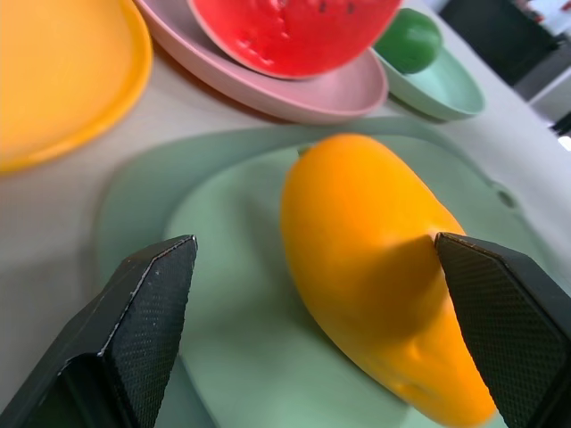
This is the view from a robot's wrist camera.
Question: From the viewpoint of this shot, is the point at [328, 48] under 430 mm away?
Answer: Yes

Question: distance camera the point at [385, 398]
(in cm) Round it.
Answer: Roughly 14 cm

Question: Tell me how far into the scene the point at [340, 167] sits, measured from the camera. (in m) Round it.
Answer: Roughly 0.11 m

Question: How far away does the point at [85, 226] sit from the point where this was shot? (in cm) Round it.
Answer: Roughly 13 cm

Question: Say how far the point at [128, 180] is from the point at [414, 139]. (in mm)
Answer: Roughly 233 mm

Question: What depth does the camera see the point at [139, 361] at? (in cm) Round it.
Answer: Roughly 7 cm

